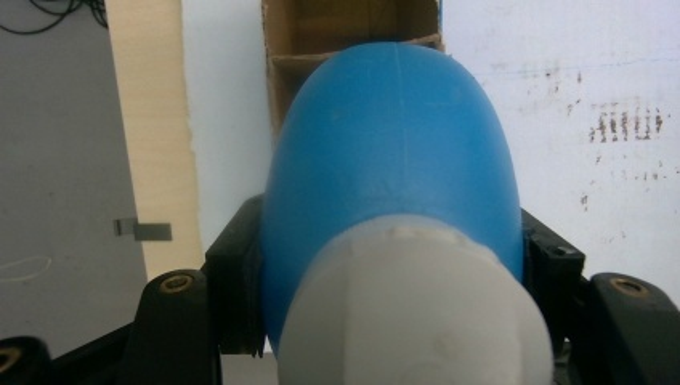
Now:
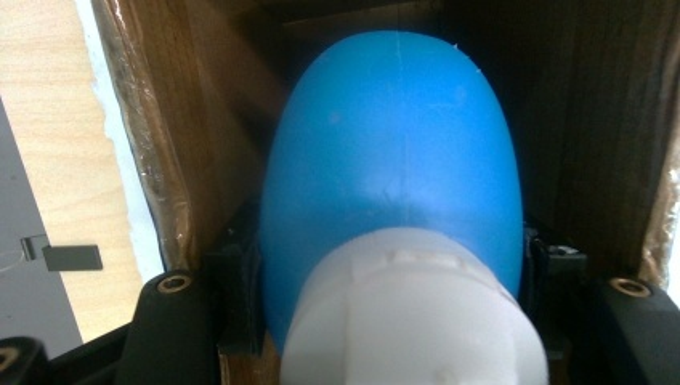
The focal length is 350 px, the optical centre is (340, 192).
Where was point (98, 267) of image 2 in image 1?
[169, 239]
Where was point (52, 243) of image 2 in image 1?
[139, 221]
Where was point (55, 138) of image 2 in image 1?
[154, 151]
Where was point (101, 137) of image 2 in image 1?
[185, 150]
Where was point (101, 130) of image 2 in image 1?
[186, 146]
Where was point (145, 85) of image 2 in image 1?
[278, 120]
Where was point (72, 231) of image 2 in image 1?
[155, 213]
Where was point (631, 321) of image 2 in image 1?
on the gripper
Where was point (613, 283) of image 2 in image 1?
on the gripper
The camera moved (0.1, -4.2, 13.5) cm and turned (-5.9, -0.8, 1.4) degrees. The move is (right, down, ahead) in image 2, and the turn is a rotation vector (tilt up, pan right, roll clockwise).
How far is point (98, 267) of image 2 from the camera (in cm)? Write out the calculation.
In image 1: (169, 239)
Lens distortion: small
Corrected for the turn = (169, 239) rotated by (5.9, 0.8, -1.4) degrees = (177, 207)
Disparity in x = 177 - 98 = 79 px
Pixels from centre = 177 - 340 = -163 px
Depth = (focal length * move right - pixels from centre * move ahead) / disparity = (350 * 0.1 - (-163) * 13.5) / 79 = (35 - (-2200.5)) / 79 = 2235.5 / 79 = 28.3 cm
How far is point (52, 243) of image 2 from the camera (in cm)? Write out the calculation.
In image 1: (139, 221)
Lens distortion: small
Corrected for the turn = (139, 221) rotated by (5.9, 0.8, -1.4) degrees = (147, 190)
Disparity in x = 147 - 52 = 95 px
Pixels from centre = 147 - 340 = -193 px
Depth = (focal length * move right - pixels from centre * move ahead) / disparity = (350 * 0.1 - (-193) * 13.5) / 95 = (35 - (-2605.5)) / 95 = 2640.5 / 95 = 27.8 cm
